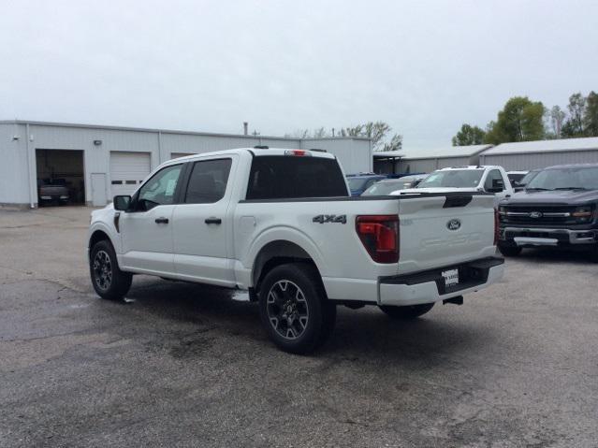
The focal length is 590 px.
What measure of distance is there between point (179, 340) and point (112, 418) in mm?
1969

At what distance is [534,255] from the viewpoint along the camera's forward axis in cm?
1221

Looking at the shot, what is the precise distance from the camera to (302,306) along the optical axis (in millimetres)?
5535

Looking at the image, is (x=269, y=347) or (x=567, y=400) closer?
(x=567, y=400)

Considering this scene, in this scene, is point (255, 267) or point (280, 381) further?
point (255, 267)

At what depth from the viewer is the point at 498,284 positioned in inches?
352

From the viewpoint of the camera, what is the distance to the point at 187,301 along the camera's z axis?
26.9 feet

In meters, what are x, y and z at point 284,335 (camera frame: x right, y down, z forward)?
(-0.14, 1.07, 5.68)

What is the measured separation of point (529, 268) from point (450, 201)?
19.1 feet

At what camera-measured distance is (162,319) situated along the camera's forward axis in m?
7.13

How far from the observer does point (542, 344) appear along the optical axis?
585 cm

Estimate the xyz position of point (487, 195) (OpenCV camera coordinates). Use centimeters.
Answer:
(190, -28, 597)

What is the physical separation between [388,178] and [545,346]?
13.8m

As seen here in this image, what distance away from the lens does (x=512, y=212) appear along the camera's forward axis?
1149 centimetres

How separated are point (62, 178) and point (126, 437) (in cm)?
3319

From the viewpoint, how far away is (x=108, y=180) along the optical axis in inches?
1189

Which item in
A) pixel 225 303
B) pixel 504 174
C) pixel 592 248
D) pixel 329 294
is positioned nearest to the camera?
pixel 329 294

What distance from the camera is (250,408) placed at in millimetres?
4375

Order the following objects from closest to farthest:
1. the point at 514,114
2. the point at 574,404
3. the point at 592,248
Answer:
the point at 574,404 < the point at 592,248 < the point at 514,114

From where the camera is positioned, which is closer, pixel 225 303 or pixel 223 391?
pixel 223 391

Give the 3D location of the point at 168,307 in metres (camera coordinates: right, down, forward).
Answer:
(-1.73, 1.10, 7.82)

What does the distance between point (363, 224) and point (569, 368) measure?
220cm

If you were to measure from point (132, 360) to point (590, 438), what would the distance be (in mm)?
3832
